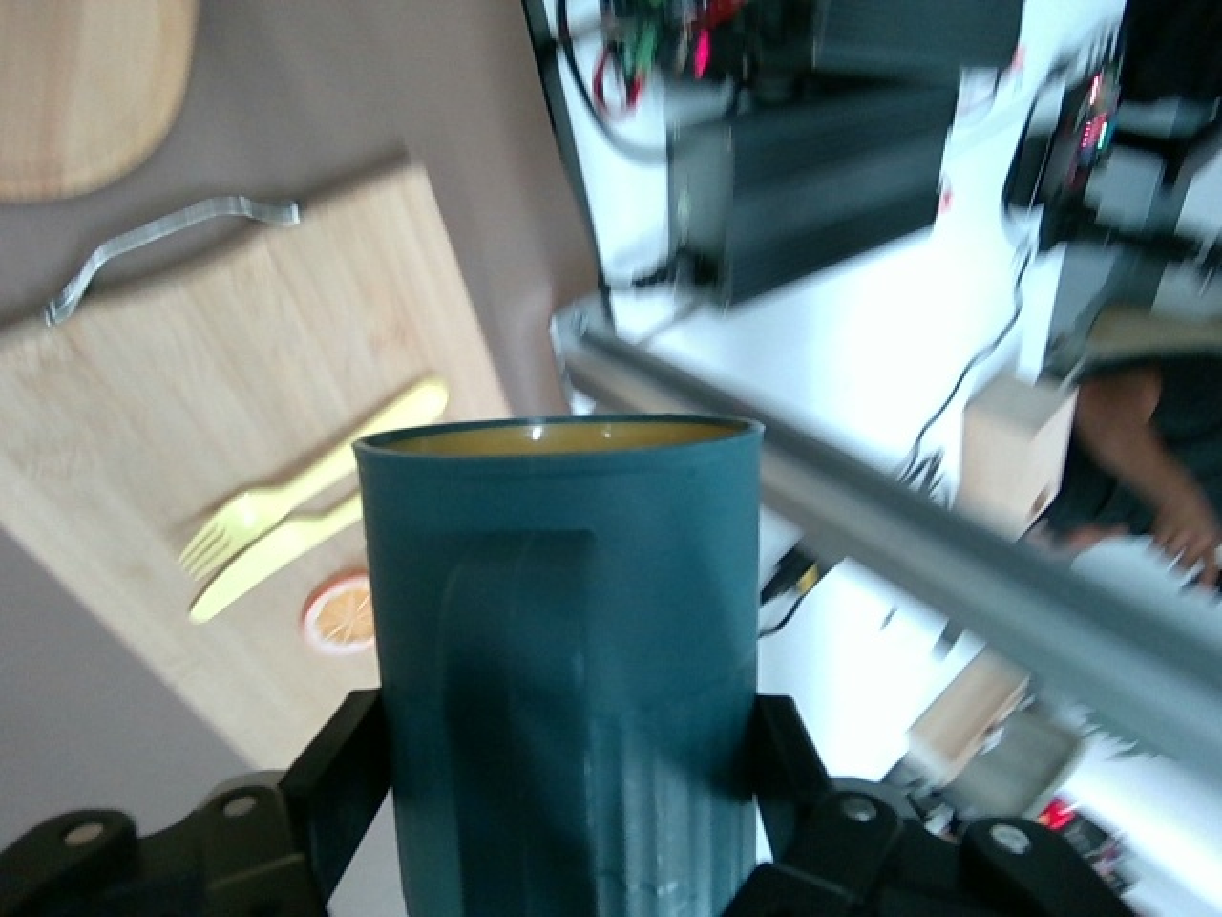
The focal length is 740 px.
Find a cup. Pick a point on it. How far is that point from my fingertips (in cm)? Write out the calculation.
Where the fingertips would meet: pixel (570, 746), depth ≈ 16.4 cm
Cup: pixel (564, 614), depth ≈ 10.8 cm
Forward = object depth - fingertip depth = 10.8 - 16.4 = -5.6 cm
Right of the fingertips ≈ 0.3 cm
Down from the fingertips ≈ -4.1 cm
Total distance = √(forward² + right² + down²) = √((-5.6)² + 0.3² + (-4.1)²) = 6.9 cm
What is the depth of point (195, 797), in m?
0.456
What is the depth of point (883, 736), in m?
1.345
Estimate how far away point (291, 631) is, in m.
0.431
